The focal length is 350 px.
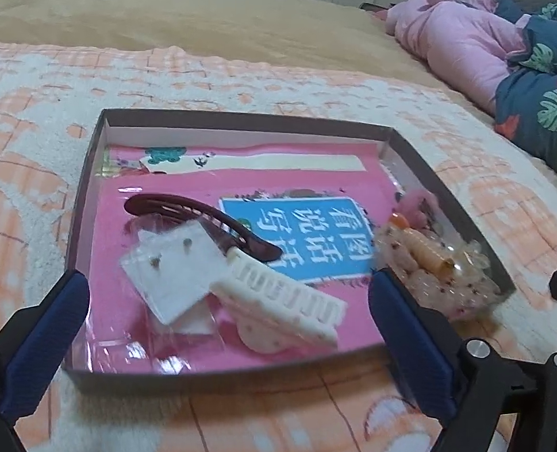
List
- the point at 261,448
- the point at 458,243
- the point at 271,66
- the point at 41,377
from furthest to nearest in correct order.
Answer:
the point at 271,66 → the point at 458,243 → the point at 261,448 → the point at 41,377

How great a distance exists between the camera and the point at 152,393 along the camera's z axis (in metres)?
0.158

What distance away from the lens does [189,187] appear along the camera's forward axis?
27.7 centimetres

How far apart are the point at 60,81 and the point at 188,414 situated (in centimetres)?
39.8

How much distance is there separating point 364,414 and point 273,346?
0.069 metres

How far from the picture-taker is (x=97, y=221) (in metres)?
0.226

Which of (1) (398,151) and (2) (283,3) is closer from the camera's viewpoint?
(1) (398,151)

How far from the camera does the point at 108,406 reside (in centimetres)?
14.8

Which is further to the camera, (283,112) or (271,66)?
(271,66)

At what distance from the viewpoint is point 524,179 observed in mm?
473

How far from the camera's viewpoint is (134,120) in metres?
0.280

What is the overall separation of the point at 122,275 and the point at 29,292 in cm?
6.1

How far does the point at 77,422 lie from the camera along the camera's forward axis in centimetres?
13.5

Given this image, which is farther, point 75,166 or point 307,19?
point 307,19

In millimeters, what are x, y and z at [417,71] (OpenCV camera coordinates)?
(385, -393, 830)

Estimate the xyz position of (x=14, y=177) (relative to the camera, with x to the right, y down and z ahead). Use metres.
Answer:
(-0.210, -0.033, 0.225)

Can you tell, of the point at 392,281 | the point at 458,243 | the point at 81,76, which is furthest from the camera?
the point at 81,76

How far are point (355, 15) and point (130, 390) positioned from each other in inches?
65.28

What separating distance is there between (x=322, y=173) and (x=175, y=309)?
215mm

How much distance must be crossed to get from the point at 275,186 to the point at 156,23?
551 mm

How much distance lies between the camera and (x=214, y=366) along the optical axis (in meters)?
0.182

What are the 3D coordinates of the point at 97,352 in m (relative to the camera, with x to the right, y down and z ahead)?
(-0.094, 0.072, 0.165)

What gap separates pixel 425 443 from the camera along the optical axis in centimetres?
17.2
